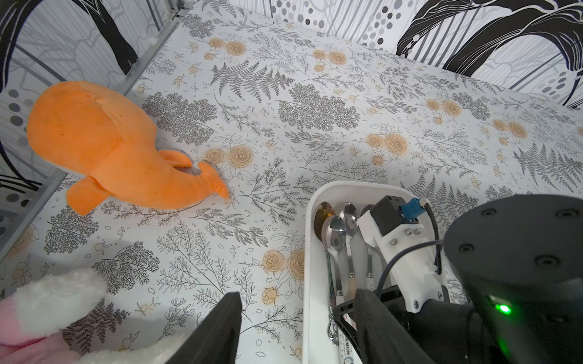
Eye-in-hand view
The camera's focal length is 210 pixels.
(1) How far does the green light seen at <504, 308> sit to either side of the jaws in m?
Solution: 0.093 m right.
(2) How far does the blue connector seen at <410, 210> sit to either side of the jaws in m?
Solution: 0.111 m right.
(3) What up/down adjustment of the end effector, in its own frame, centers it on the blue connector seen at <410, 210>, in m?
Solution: 0.023 m down.
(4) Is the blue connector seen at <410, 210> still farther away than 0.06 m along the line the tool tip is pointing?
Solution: Yes.
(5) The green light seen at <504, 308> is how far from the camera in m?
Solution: 0.091 m.
